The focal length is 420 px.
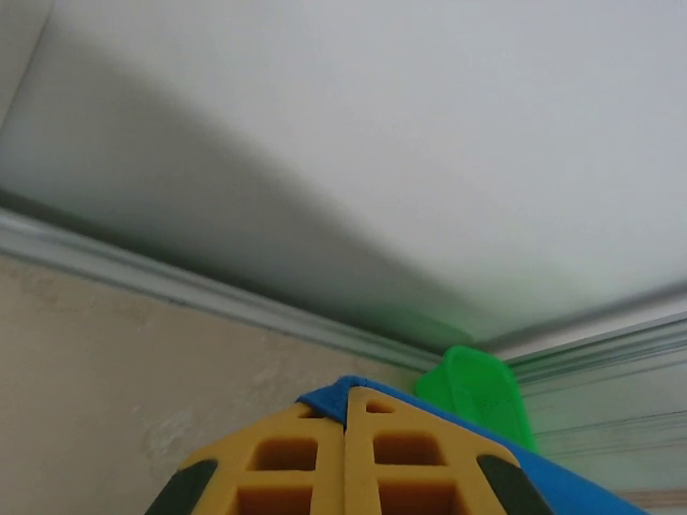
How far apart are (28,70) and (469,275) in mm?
597

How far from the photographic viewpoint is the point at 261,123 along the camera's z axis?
396 millimetres

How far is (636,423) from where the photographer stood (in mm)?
719

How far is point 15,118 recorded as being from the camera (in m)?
0.382

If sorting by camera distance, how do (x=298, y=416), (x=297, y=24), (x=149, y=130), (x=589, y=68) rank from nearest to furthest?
(x=298, y=416) < (x=297, y=24) < (x=589, y=68) < (x=149, y=130)

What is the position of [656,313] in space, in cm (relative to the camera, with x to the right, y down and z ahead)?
(57.2, 10.7, 74.6)

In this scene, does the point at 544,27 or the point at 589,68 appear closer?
the point at 544,27

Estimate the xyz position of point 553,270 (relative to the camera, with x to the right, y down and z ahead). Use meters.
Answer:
(0.344, 0.026, 0.668)

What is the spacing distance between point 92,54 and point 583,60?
407 mm

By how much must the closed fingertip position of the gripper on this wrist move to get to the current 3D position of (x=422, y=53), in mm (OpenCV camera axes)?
(68, -200, 248)

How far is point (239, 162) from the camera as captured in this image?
0.437 metres

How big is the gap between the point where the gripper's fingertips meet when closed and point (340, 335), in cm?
59.5

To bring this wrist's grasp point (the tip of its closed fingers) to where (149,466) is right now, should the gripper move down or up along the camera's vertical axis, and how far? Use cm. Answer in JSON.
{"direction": "down", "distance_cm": 16.9}

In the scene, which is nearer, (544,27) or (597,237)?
(544,27)

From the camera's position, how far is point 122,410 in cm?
40.2

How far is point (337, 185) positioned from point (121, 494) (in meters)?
0.366

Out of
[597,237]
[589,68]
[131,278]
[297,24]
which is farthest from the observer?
[597,237]

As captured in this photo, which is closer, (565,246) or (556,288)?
(565,246)

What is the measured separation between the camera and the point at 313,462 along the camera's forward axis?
0.071 meters

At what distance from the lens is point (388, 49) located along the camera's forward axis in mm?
338

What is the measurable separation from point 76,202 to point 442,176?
16.52 inches

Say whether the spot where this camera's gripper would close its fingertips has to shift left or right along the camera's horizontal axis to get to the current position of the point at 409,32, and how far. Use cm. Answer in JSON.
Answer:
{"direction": "right", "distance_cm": 5.4}

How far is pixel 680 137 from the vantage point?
434mm

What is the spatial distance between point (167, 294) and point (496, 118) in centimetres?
40.4

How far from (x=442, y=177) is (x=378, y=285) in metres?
0.258

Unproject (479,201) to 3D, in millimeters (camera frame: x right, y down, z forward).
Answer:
(170, -65, 508)

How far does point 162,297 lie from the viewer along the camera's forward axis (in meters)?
0.483
